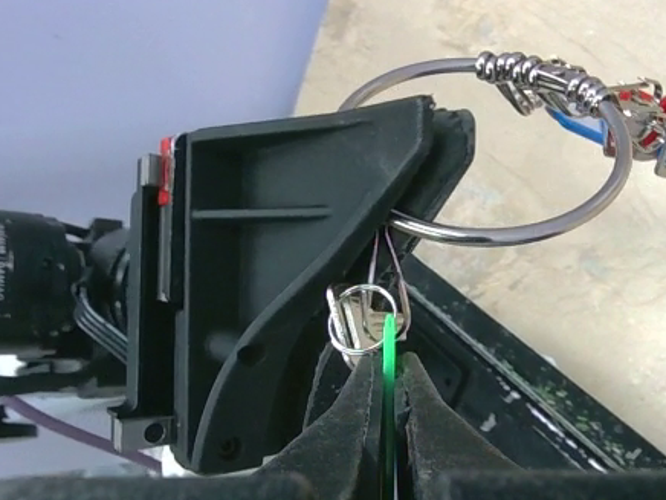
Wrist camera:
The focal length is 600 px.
From the camera, how far is pixel 459,364?
~43.2 centimeters.
Which is further off, pixel 335,60 or pixel 269,168?
Pixel 335,60.
Out of pixel 174,465 and pixel 533,175, which is closer in?
Pixel 174,465.
